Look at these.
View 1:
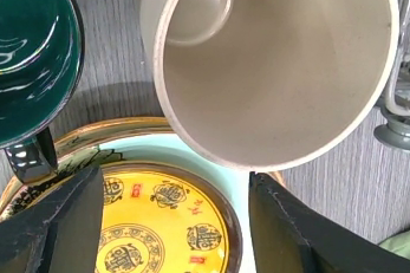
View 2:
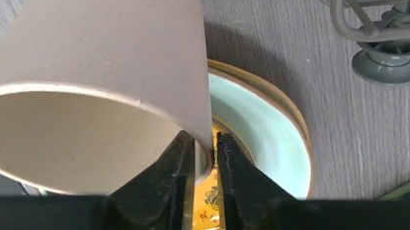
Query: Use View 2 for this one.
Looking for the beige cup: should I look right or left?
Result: left
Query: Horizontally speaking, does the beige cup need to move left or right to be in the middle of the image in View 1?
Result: left
